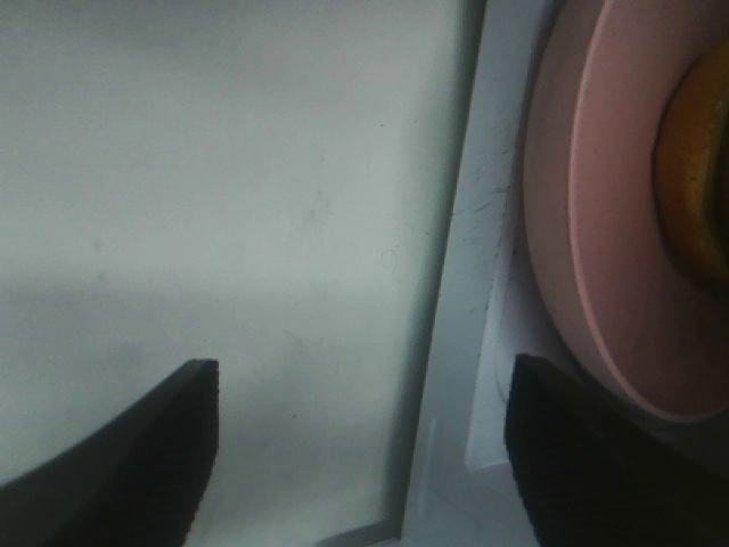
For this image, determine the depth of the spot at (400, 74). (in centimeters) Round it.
Approx. 23 cm.

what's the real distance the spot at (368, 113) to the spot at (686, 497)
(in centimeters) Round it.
Approx. 18 cm.

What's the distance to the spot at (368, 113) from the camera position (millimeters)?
Approx. 226 mm.

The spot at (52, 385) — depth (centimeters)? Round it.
Approx. 18 cm.

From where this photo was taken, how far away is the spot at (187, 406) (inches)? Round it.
Approx. 4 in.

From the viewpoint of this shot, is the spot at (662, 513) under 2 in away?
No.

